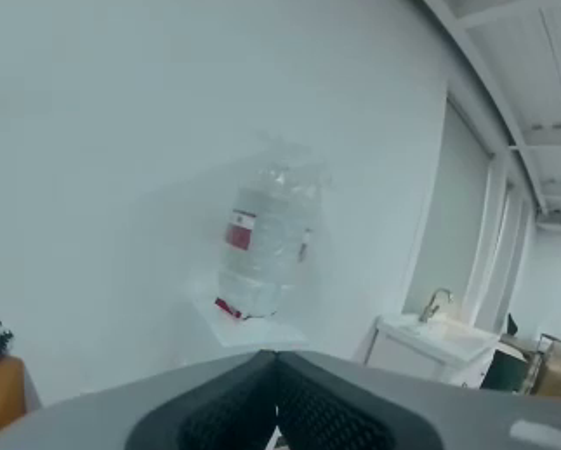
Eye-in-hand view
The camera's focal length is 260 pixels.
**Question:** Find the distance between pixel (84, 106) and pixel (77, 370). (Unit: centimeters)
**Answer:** 83.1cm

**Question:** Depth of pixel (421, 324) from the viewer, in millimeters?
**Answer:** 1568mm

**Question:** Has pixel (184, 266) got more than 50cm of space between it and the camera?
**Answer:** Yep

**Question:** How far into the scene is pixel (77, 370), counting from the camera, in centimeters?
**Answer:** 66.6cm

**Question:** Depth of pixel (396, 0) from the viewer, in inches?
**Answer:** 48.1in

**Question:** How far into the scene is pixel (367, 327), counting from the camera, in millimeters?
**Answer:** 1359mm

